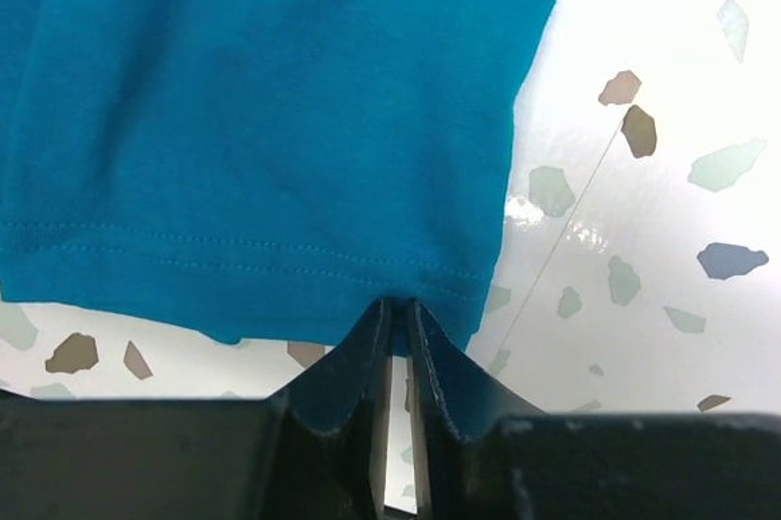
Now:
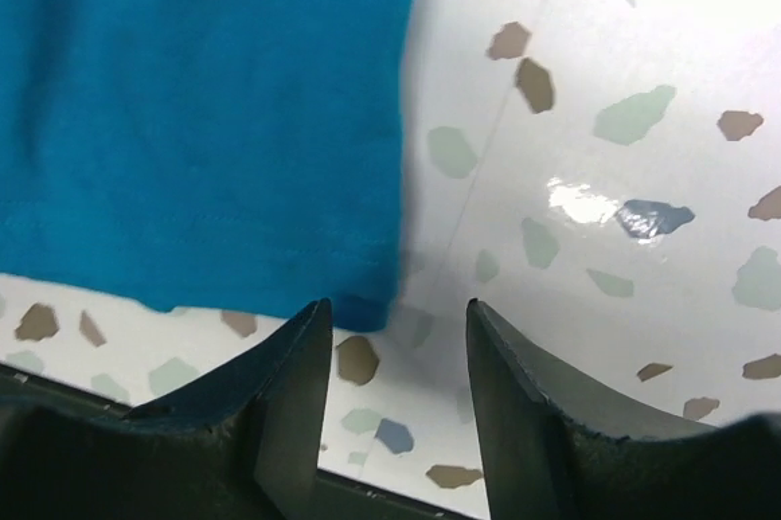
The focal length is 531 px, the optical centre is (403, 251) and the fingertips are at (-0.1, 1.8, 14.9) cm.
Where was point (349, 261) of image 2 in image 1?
[436, 294]
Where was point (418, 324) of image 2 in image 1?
[495, 357]
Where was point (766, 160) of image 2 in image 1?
out of view
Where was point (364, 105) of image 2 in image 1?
[475, 141]
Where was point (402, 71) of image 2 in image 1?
[517, 109]
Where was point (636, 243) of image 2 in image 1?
[713, 283]
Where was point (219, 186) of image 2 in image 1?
[310, 214]
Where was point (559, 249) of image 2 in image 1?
[641, 287]
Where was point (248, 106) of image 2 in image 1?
[353, 134]
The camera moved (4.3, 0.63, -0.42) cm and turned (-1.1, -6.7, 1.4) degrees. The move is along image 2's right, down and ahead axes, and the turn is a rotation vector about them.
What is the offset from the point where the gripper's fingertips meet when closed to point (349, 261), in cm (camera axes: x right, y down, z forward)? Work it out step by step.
In image 1: (436, 294)
Lens distortion: small
Corrected for the turn = (436, 294) rotated by (1.1, 6.7, -1.4) degrees = (500, 283)
Disparity in x = 500 − 349 = 151 px
Pixels from centre = 500 − 403 = 97 px
Depth = (focal length × move right − pixels from centre × move ahead) / disparity = (531 × 4.3 − 97 × (-0.42)) / 151 = (2283.3 − (-40.74)) / 151 = 2324.04 / 151 = 15.4 cm
Right of the camera = (x − centre x) × depth / focal length = (349 − 403) × 15.4 / 531 = -1.6 cm
Down from the camera = (y − centre y) × depth / focal length = (261 − 251) × 15.4 / 531 = 0.3 cm
Offset = (right, down, depth) − fingertips = (-1.6, 0.3, 15.4) − (-0.1, 1.8, 14.9) = (-1.5, -1.5, 0.5) cm
Between the fingers? maybe
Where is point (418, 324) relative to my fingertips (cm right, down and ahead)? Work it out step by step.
In image 1: (495, 357)
Lens distortion: small
Corrected for the turn = (495, 357) rotated by (1.1, 6.7, -1.4) degrees = (563, 346)
Disparity in x = 563 − 418 = 145 px
Pixels from centre = 563 − 403 = 160 px
Depth = (focal length × move right − pixels from centre × move ahead) / disparity = (531 × 4.3 − 160 × (-0.42)) / 145 = (2283.3 − (-67.2)) / 145 = 2350.5 / 145 = 16.2 cm
Right of the camera = (x − centre x) × depth / focal length = (418 − 403) × 16.2 / 531 = 0.5 cm
Down from the camera = (y − centre y) × depth / focal length = (324 − 251) × 16.2 / 531 = 2.2 cm
Offset = (right, down, depth) − fingertips = (0.5, 2.2, 16.2) − (-0.1, 1.8, 14.9) = (0.6, 0.4, 1.3) cm
Between the fingers? maybe
